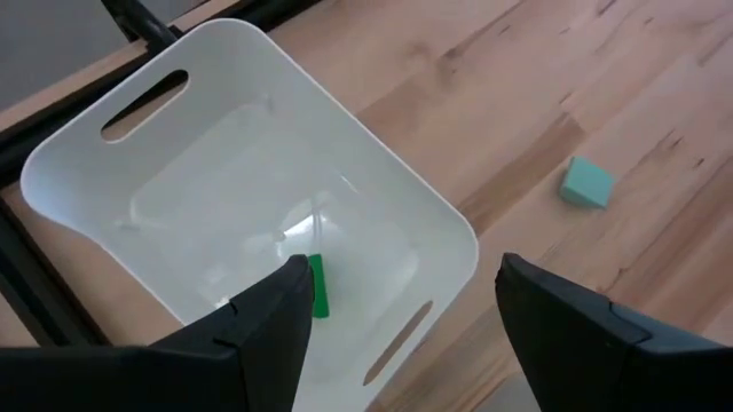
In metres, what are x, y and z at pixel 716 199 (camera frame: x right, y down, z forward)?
(0.304, -0.009, 0.323)

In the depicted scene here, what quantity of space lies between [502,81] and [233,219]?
24.4cm

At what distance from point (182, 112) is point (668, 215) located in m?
0.39

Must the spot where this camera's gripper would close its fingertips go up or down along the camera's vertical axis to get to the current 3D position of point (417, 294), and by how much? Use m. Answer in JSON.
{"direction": "down", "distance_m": 0.042}

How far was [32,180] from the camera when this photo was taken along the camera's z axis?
170 mm

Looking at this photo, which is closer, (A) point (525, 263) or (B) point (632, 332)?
(B) point (632, 332)

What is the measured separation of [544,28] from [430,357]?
0.30m

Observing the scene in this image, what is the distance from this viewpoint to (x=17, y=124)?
23.0 centimetres

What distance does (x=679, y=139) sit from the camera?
0.33 meters

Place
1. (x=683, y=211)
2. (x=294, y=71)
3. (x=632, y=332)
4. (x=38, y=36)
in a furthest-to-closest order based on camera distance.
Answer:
(x=683, y=211) > (x=38, y=36) > (x=294, y=71) > (x=632, y=332)

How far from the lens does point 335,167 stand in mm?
277

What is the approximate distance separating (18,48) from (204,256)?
0.20 metres

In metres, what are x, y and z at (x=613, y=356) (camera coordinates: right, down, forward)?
(0.040, 0.024, 0.060)

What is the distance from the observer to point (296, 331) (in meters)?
0.09

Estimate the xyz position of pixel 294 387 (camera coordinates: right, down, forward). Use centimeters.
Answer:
(-1.8, 4.2, 8.7)

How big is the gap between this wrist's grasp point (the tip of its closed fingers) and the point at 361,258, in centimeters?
15.9

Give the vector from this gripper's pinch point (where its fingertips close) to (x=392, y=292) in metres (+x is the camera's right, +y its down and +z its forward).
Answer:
(0.006, 0.040, 0.156)

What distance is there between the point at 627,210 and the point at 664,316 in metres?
0.09

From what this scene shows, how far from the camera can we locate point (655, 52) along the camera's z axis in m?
0.35

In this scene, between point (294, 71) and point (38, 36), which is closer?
point (294, 71)

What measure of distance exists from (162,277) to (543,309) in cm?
23.5

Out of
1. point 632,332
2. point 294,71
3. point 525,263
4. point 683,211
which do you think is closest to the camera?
point 632,332

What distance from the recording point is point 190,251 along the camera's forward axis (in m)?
0.25

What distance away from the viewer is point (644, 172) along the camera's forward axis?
0.32 meters

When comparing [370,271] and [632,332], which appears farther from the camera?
[370,271]

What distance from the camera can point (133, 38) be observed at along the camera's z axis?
10.54 inches

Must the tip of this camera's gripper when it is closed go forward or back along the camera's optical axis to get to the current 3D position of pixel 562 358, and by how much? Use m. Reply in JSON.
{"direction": "back", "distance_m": 0.036}
